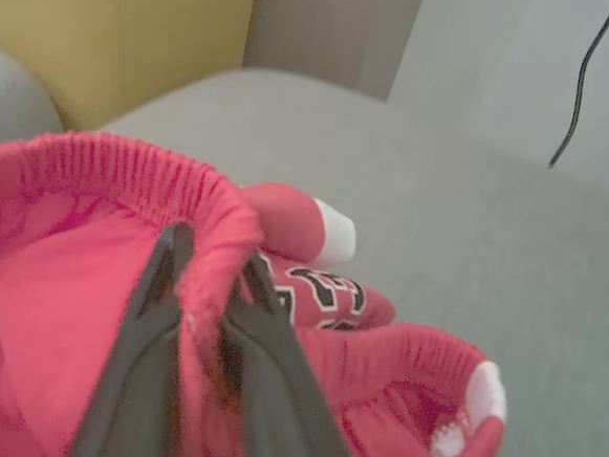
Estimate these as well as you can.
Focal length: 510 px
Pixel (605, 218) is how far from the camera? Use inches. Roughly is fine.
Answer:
19 inches.
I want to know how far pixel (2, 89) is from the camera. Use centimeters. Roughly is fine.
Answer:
52 centimeters.
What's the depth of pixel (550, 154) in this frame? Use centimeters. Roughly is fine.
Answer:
87 centimeters.
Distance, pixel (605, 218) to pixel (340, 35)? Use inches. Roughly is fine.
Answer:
16 inches.
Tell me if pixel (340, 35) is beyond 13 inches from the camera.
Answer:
Yes.
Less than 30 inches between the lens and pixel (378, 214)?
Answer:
Yes.
